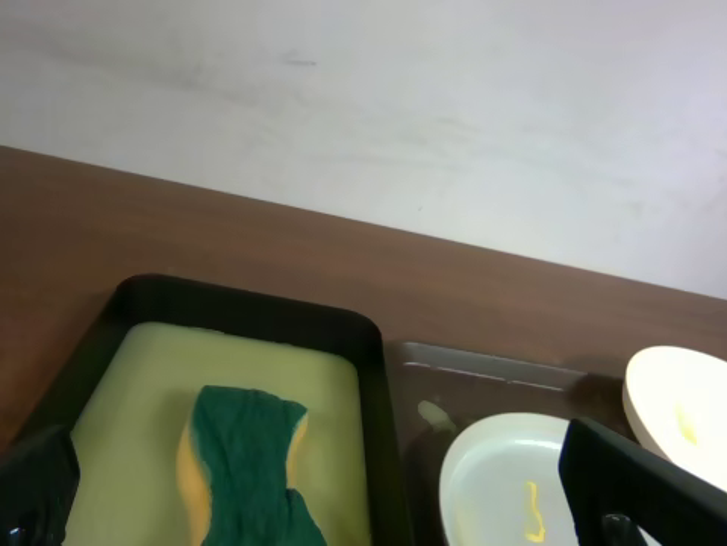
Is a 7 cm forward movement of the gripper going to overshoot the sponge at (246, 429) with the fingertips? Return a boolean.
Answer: False
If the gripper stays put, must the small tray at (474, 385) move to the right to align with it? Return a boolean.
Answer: False
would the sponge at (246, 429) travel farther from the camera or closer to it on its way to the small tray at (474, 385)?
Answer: farther
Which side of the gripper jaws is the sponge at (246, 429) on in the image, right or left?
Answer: left
